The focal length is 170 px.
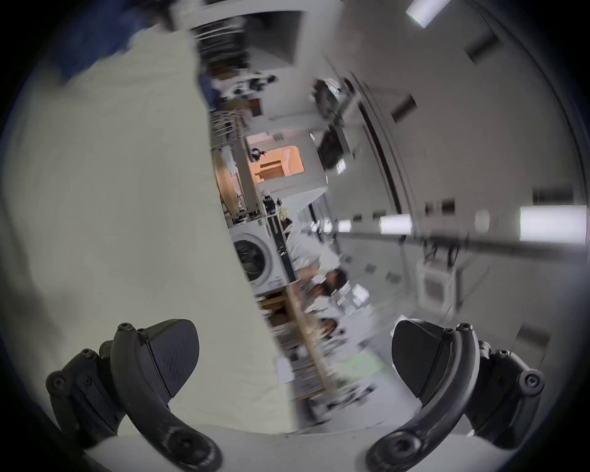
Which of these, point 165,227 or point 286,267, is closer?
point 165,227

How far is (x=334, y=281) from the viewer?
6.322ft

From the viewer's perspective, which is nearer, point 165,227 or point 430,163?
point 165,227

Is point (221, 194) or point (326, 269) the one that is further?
point (326, 269)

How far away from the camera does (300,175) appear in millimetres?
6256

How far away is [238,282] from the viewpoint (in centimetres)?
73.7

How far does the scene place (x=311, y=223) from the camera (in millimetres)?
8875

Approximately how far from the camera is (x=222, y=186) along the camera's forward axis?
1475 millimetres

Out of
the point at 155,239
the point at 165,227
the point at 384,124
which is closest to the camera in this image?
the point at 155,239

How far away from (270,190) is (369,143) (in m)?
4.322

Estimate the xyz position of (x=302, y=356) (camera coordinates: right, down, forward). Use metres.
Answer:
(0.187, 3.004, 3.683)

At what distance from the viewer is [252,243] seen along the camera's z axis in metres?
1.378

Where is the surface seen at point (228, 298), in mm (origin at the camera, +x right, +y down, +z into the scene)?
(-232, 217, 556)

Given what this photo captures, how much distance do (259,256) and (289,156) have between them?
5.998m

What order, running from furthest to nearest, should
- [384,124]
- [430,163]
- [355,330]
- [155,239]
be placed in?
[355,330], [384,124], [430,163], [155,239]

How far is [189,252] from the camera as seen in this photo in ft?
1.311

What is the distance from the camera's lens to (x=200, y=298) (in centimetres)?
37.6

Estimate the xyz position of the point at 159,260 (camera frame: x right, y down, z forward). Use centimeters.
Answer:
(-26.0, 4.6, 26.9)

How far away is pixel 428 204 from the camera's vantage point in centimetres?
379.5

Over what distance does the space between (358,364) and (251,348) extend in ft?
16.678

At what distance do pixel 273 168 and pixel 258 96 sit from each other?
2776 mm

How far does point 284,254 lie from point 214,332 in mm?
1033

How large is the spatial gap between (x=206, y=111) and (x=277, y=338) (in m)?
2.508
